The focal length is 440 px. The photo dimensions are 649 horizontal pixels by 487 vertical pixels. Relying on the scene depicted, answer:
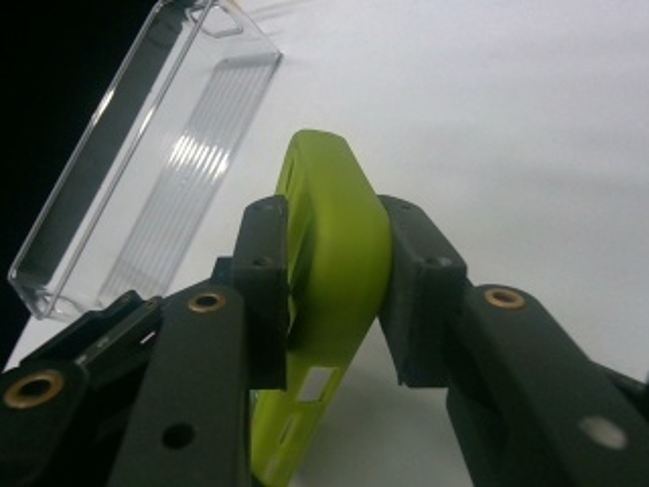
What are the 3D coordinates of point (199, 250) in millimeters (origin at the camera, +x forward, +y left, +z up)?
(323, 93, -5)

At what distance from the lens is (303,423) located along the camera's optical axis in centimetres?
10.8

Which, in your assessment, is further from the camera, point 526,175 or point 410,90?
point 410,90

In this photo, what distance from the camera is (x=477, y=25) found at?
0.245 metres

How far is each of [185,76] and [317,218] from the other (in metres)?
0.275

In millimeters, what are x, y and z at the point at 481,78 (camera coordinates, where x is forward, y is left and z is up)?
(230, -80, 84)

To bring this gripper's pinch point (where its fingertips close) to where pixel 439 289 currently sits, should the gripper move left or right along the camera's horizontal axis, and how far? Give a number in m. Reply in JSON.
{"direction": "right", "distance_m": 0.018}

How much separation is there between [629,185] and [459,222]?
6.4cm

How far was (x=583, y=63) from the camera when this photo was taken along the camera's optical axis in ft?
0.656

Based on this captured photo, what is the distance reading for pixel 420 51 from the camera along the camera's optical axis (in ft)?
0.866

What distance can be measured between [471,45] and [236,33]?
0.184 meters

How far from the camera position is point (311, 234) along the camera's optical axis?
0.311 feet

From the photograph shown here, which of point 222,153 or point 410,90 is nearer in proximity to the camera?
point 410,90

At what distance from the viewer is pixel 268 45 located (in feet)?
1.129

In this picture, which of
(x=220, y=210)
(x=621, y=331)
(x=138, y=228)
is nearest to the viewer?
(x=621, y=331)

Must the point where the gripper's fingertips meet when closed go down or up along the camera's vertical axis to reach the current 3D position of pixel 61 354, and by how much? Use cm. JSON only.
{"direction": "down", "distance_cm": 3.5}

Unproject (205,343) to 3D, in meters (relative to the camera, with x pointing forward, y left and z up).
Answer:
(0.063, 0.017, -0.015)

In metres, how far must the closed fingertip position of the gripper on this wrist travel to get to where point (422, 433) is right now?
0.101

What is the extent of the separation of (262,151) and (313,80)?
0.063 metres

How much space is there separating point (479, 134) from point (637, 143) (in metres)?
0.063

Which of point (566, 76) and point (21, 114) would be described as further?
point (21, 114)

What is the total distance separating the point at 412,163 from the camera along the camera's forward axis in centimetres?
23.5

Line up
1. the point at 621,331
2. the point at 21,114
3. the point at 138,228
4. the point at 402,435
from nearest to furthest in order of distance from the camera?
the point at 621,331 < the point at 402,435 < the point at 138,228 < the point at 21,114

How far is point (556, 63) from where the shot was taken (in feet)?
0.681

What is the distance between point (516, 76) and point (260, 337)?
0.199 metres

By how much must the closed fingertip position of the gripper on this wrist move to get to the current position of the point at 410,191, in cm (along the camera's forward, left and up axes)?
(11.6, -4.2, 3.5)

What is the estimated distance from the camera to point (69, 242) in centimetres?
35.0
